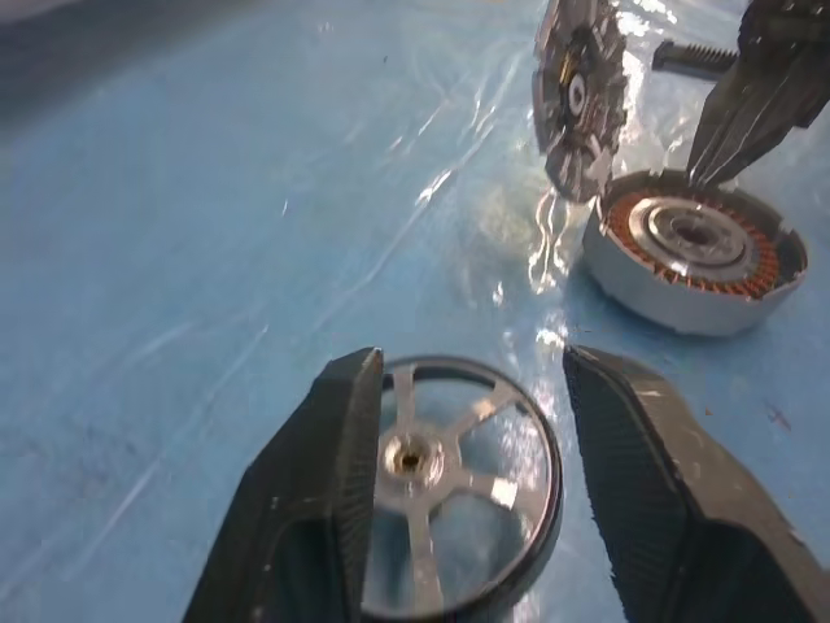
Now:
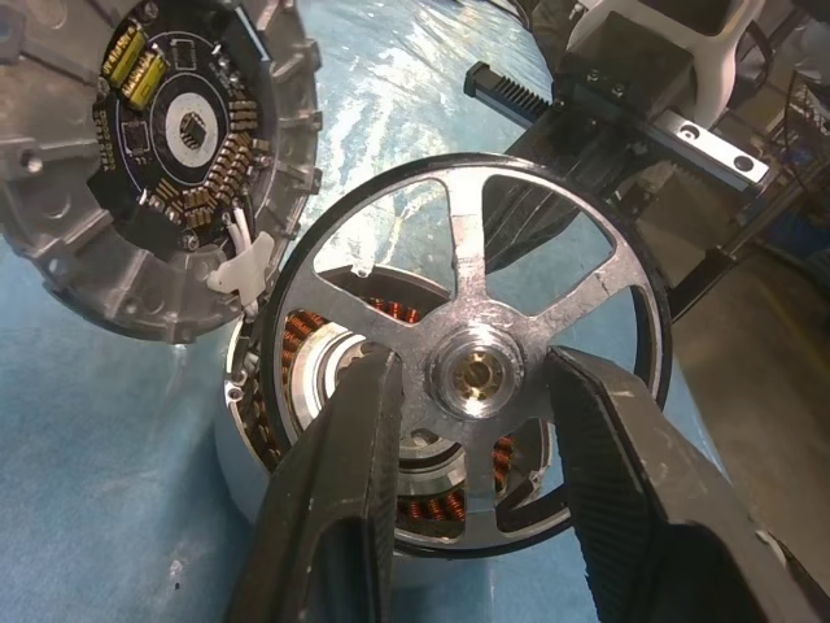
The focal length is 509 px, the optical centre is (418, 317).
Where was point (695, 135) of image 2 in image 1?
out of view
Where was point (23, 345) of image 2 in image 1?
[453, 232]
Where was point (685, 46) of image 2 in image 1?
out of view
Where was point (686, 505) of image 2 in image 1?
on the gripper
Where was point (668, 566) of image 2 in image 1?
on the gripper
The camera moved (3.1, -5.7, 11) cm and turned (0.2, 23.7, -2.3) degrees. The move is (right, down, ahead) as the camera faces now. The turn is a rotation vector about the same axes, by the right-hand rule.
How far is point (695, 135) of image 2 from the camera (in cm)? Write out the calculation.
Same point in image 1: out of view, so can't triangulate
Depth ≈ 15.3 cm
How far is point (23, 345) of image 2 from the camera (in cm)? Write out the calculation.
Same point in image 1: (453, 232)
Lens distortion: too large to triangulate
Depth ≈ 15.5 cm
